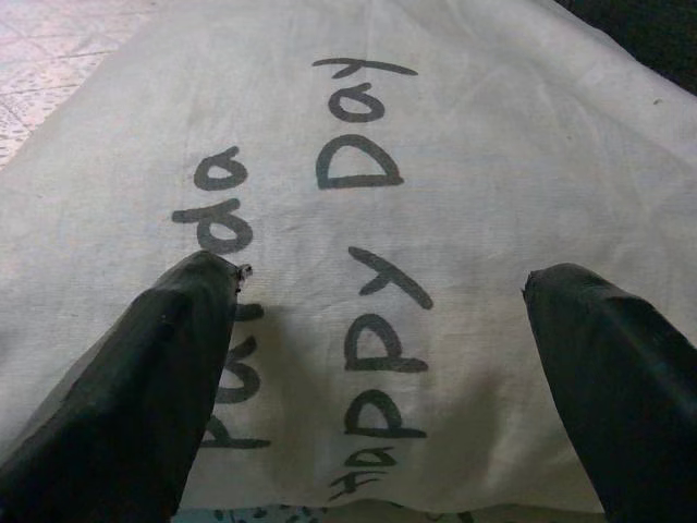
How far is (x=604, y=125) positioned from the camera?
153 mm

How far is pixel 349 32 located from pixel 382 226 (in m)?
0.10

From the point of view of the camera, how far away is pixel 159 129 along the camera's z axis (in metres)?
0.15

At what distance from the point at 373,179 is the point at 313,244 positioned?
0.03 metres

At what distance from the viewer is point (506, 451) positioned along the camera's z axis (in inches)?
5.16

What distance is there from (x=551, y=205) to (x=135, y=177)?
4.95 inches

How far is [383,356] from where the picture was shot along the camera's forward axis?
0.12 meters

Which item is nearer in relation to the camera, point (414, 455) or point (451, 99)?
point (414, 455)

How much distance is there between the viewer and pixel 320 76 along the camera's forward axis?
15.6cm

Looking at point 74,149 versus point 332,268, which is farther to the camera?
point 74,149

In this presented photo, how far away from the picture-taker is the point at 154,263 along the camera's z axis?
0.12m

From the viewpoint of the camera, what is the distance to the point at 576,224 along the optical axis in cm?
13.0

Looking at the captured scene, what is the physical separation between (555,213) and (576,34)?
108 mm

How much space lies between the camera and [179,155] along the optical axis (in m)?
0.14

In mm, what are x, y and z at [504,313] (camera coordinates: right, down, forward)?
(43, 15, 122)

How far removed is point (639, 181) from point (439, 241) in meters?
0.07

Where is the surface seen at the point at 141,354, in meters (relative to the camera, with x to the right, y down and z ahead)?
(-0.030, 0.014, 0.064)

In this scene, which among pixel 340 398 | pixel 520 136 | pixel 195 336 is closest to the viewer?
pixel 195 336

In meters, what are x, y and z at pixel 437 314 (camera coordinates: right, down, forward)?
(0.024, 0.015, 0.120)

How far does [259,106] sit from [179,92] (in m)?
0.04

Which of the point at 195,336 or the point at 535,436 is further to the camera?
the point at 535,436

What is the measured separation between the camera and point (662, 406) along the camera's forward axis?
60 mm

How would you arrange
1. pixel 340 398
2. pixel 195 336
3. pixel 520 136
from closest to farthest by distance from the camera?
1. pixel 195 336
2. pixel 340 398
3. pixel 520 136
